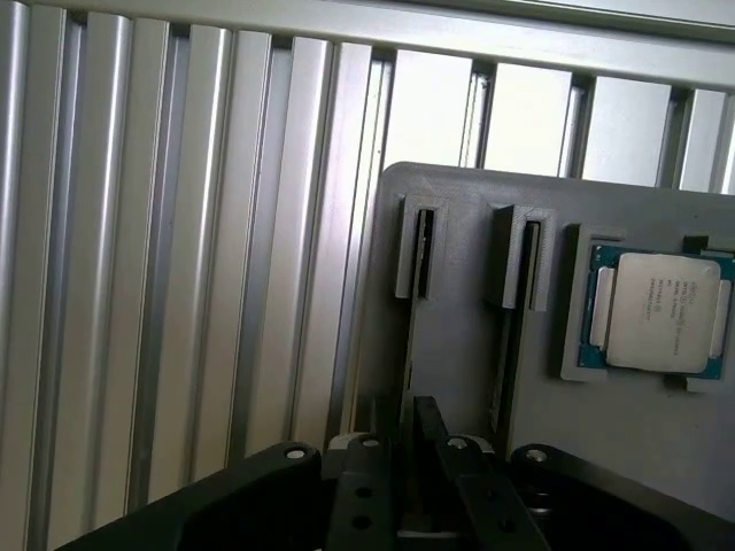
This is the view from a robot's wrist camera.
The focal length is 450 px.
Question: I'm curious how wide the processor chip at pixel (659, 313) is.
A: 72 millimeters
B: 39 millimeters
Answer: B: 39 millimeters

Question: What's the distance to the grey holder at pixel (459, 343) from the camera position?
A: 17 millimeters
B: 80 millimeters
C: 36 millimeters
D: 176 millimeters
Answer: D: 176 millimeters

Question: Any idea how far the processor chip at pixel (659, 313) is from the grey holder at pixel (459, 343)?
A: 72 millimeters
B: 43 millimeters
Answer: A: 72 millimeters

